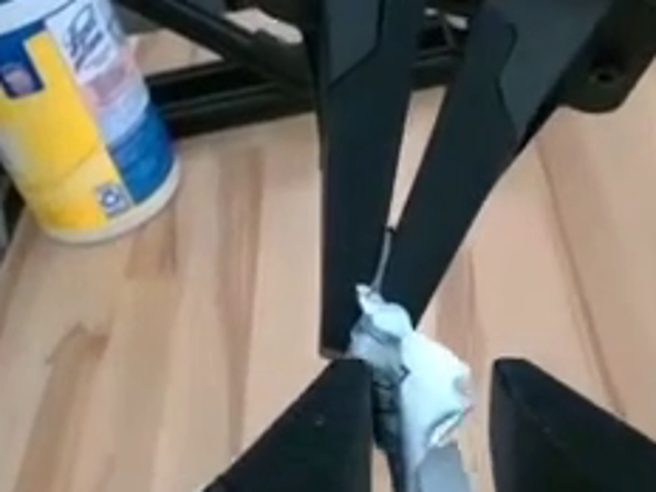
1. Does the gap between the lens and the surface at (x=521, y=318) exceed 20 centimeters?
yes
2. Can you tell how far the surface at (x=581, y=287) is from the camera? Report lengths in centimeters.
49.3 centimeters
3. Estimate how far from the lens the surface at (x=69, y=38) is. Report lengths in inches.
21.4 inches
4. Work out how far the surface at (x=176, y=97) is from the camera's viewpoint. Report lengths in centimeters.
71.3 centimeters
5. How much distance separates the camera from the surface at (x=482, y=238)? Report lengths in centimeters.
54.1 centimeters
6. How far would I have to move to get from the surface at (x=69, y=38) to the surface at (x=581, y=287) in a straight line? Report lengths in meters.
0.325 meters
